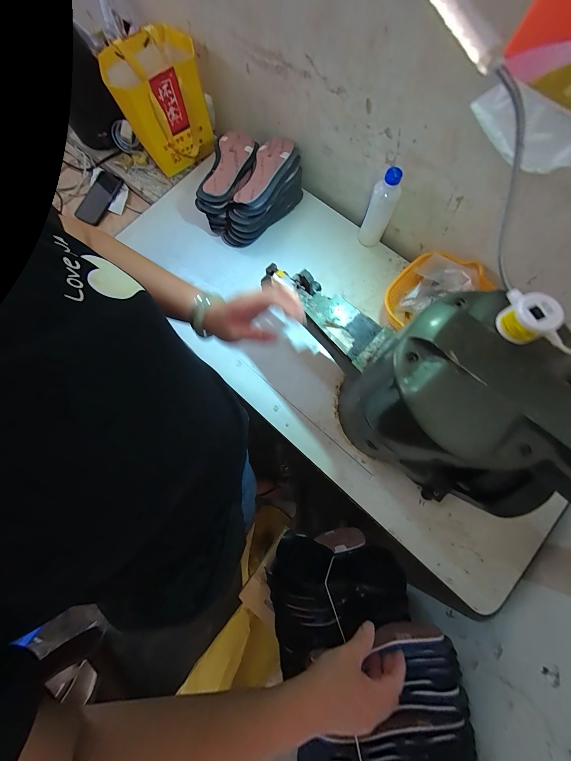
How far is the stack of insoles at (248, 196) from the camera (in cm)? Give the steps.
Endpoints: (242, 133), (242, 247)
Physical span ≈ 28.4 cm
Apparent span = 247 - 133 = 114 px
Focal length ≈ 270 px
Distance from the camera = focal length * physical span / apparent span = 270 * 28.4 / 114 = 67.3 cm
